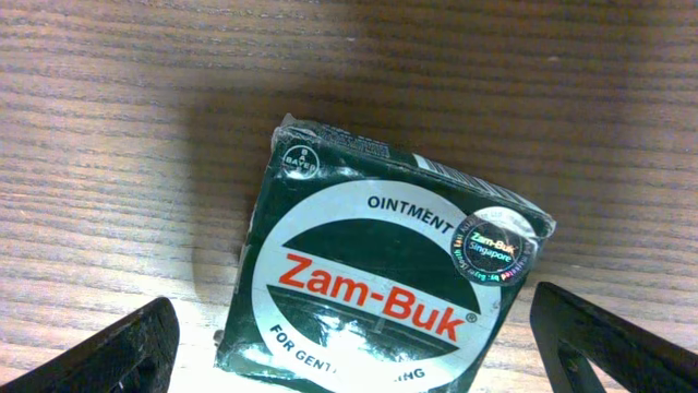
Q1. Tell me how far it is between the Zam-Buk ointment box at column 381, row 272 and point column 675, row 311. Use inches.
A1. 3.7 in

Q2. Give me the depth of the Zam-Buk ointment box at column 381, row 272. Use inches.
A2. 3.4 in

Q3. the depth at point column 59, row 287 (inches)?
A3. 4.4 in

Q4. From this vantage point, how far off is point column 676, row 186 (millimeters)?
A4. 96 mm

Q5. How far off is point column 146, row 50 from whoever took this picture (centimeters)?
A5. 9.4 cm

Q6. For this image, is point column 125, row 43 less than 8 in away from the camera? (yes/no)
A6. yes

